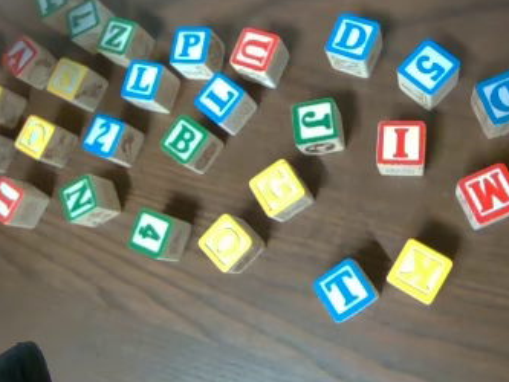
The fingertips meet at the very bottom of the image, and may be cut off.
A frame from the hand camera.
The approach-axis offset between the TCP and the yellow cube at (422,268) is 18.3 cm.
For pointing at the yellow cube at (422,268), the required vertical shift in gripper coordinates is down.
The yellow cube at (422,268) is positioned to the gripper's right.
